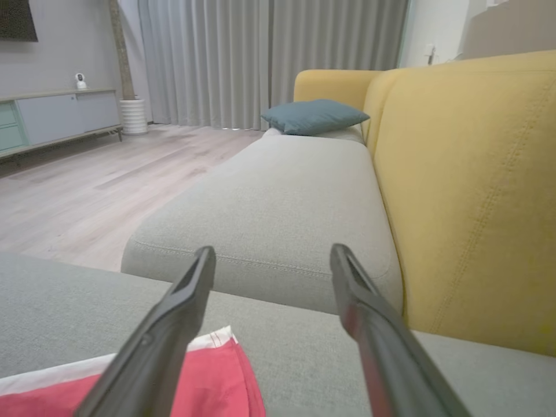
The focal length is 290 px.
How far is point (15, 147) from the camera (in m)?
1.93
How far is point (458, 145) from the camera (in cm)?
39.9
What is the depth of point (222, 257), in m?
0.53
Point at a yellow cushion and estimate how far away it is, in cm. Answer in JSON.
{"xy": [506, 157], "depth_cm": 31.6}
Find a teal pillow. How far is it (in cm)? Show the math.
Position in the image: (300, 117)
Edge pixels: (267, 121), (364, 113)
Size in the image = √((364 - 267)² + (121 - 113)²) = 97 px
Actual size ≈ 53.3 cm
Distance = focal length · actual size / size in the image = 290 · 53.3 / 97 = 159.4 cm
